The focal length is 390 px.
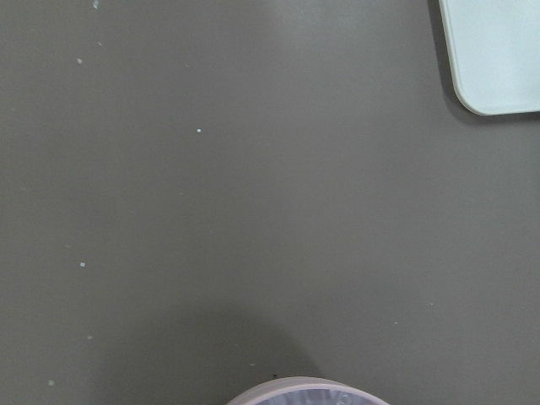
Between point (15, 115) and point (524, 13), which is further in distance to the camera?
point (524, 13)

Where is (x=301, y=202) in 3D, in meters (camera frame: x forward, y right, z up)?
(0.369, 0.029, 0.002)

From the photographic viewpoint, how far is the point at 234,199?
35.9 centimetres

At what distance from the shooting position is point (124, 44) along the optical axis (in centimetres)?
35.4

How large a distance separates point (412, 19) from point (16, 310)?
0.46 m

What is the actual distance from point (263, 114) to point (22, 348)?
0.943 ft

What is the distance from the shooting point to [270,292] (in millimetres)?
357

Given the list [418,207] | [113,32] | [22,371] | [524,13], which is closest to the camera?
[22,371]

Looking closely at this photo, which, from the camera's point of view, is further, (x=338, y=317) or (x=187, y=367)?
(x=338, y=317)

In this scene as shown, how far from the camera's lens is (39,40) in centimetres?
34.2

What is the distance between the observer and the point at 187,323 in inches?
13.49

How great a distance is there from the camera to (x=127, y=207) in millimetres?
343

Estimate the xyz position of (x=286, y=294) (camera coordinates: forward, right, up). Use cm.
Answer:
(35.9, 1.5, -8.2)

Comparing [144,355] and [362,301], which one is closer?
[144,355]

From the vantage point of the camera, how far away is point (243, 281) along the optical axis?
1.160ft

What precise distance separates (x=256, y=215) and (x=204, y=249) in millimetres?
55

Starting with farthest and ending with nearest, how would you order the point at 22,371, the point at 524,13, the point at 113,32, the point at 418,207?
1. the point at 524,13
2. the point at 418,207
3. the point at 113,32
4. the point at 22,371

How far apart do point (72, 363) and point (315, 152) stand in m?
0.28

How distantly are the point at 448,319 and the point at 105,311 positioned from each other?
318 millimetres

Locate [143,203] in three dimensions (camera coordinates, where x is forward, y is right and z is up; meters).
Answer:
(0.345, -0.112, 0.001)

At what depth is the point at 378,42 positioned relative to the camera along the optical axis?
397 millimetres

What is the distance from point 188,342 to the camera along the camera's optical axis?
0.34 meters

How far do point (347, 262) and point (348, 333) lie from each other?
0.07 meters
